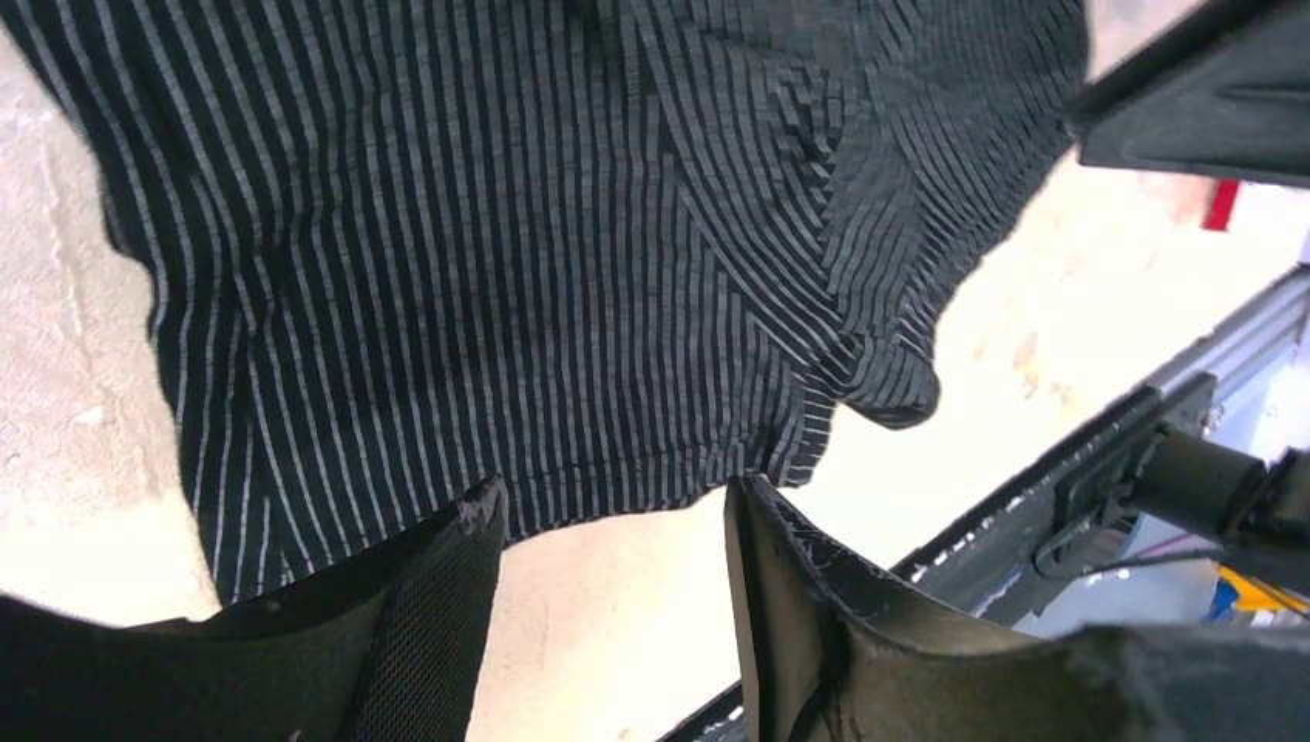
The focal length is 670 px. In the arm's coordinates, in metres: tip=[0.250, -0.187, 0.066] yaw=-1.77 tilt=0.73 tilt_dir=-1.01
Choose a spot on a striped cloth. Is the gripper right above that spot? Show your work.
Striped cloth: at (543, 238)
Spot straight below the gripper: (532, 407)
Error right in the image ≈ 0.006 m
Error up in the image ≈ 0.048 m
Image right, in the arm's axes = (cos(yaw), sin(yaw)) = (cos(-1.77), sin(-1.77)) = (-0.198, -0.980)
Image up, in the arm's axes = (-sin(yaw), cos(yaw)) = (0.980, -0.198)
Move = error right × image right + error up × image up = 0.006 × (-0.198, -0.980) + 0.048 × (0.980, -0.198) = (0.046, -0.015) m
Goal = tip + move = (0.250, -0.187) + (0.046, -0.015) = (0.296, -0.202) m
Distance to move = √(0.046² + (-0.015)²) = 0.048 m
Lined up (within 0.02 m)? 0.048 ≥ 0.02, so no
